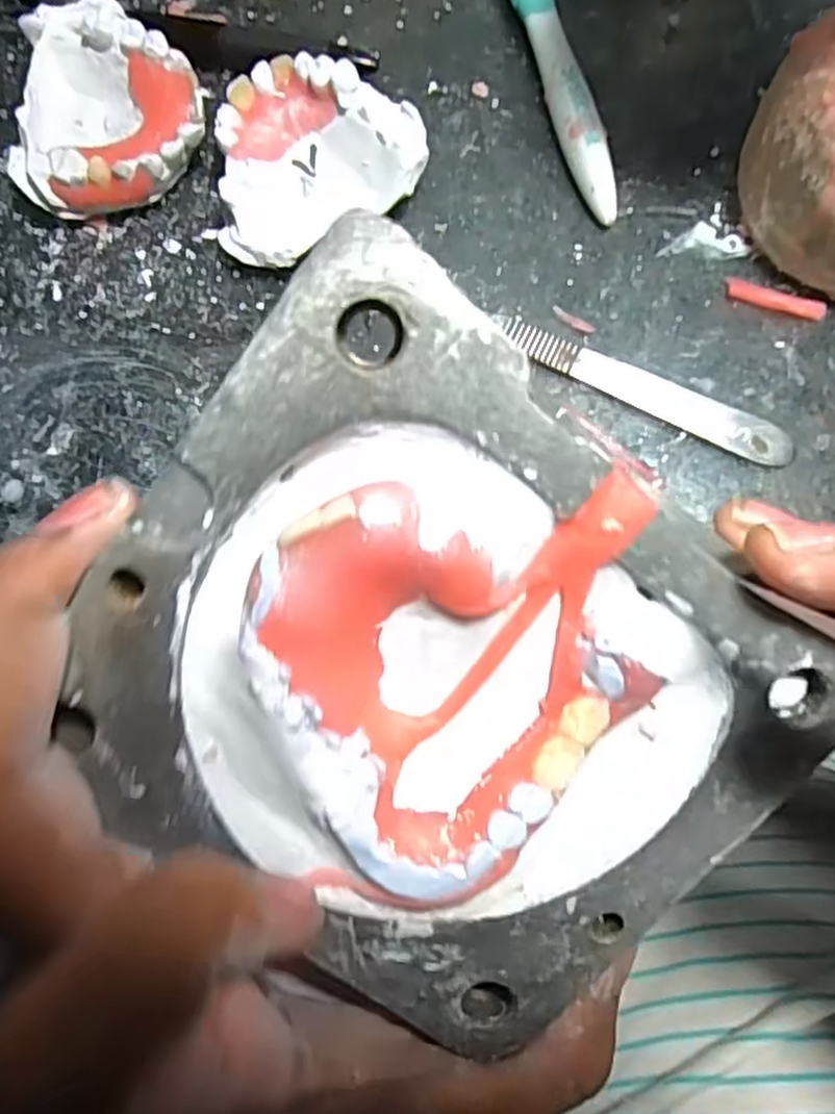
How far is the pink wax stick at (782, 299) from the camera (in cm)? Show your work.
Edges: (725, 286), (826, 314)
True size ≈ 3.2 cm
Apparent size = √((826 − 725)² + (314 − 286)²) = 105 px
Focal length ≈ 740 px
Distance from the camera = focal length × true size ÷ apparent size = 740 × 3.2 ÷ 105 = 22.6 cm
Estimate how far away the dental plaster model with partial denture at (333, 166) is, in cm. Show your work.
Edges: (285, 55), (285, 268)
True size ≈ 6.6 cm
Apparent size = 268 − 55 = 213 px
Distance from the camera = focal length × true size ÷ apparent size = 740 × 6.6 ÷ 213 = 22.9 cm
